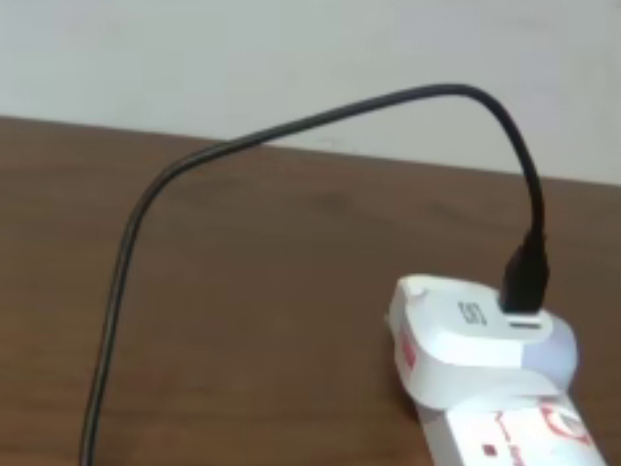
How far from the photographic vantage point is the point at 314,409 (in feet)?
1.196

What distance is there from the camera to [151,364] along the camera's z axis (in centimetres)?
37.4

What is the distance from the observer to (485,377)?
34.8cm

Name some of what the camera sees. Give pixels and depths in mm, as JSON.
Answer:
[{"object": "white adapter", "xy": [477, 335], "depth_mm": 350}]

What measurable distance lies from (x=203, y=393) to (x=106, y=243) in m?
0.131

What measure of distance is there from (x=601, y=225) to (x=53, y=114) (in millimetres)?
387

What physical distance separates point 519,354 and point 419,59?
0.308 m

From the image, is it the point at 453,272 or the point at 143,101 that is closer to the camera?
the point at 453,272

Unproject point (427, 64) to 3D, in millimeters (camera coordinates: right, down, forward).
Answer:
(78, -116, 609)

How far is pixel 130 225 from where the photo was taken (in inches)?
17.38

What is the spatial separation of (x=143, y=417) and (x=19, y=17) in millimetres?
335

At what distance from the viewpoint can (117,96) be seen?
0.595m

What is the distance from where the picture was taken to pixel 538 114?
63.7 cm

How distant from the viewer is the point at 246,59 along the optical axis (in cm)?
59.3

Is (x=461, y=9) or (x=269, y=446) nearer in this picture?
(x=269, y=446)

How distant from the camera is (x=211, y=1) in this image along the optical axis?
57.2 cm

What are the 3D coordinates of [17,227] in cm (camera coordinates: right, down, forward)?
(-16.2, -0.3, 45.5)

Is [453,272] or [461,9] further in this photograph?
[461,9]
